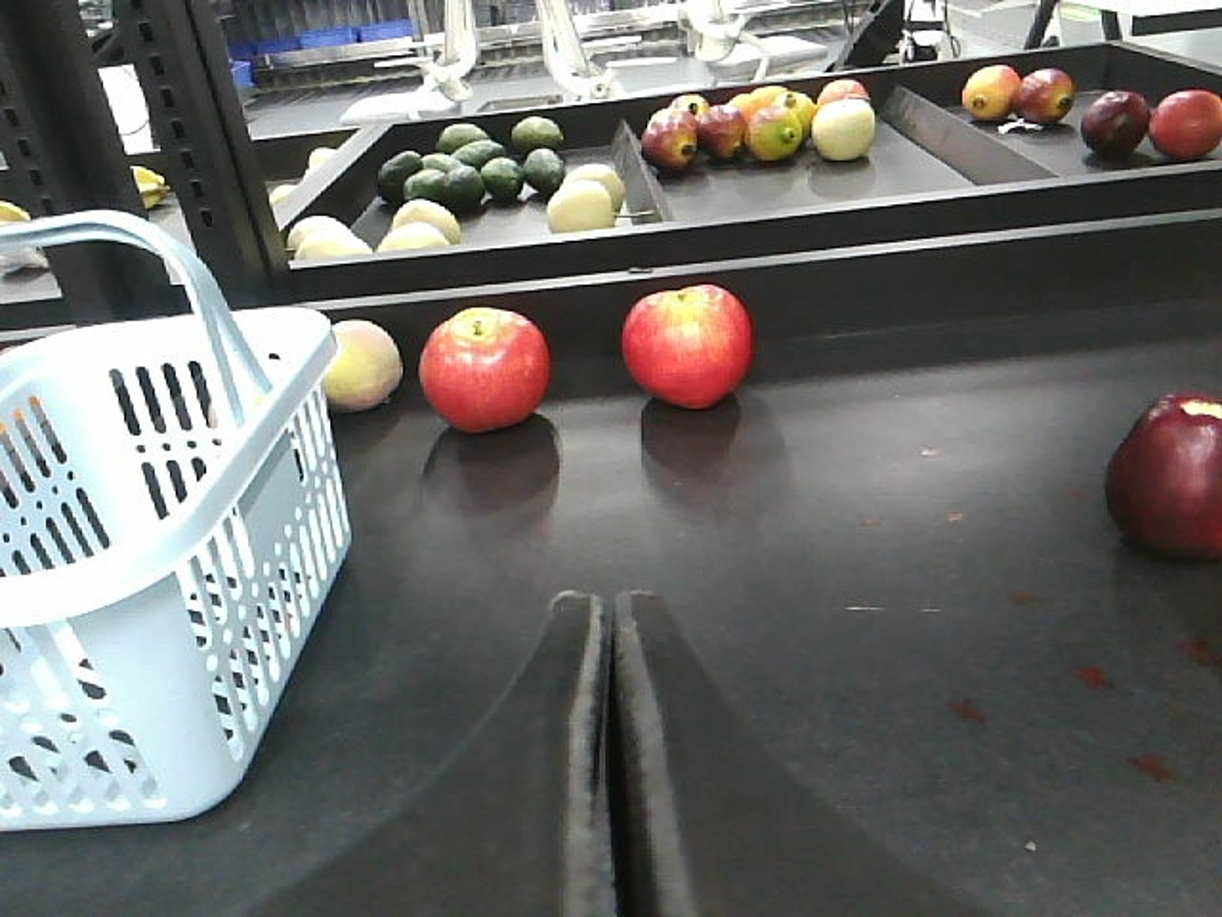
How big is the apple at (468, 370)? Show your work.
True span ≈ 9.6 cm
Endpoints: (419, 370), (548, 370)
Span in pixels = 548 - 419 = 129 px
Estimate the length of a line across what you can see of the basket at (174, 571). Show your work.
True span ≈ 24.9 cm
Endpoints: (174, 241), (174, 818)
Span in pixels = 818 - 241 = 577 px
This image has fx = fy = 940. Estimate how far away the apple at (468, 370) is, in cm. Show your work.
Distance from the camera = focal length * true span / span in pixels = 940 * 9.6 / 129 = 70.0 cm
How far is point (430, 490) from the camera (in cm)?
66.4
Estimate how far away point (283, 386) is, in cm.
46.6
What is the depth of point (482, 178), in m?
1.288
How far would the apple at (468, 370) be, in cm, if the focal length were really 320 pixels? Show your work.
Distance from the camera = focal length * true span / span in pixels = 320 * 9.6 / 129 = 23.8 cm
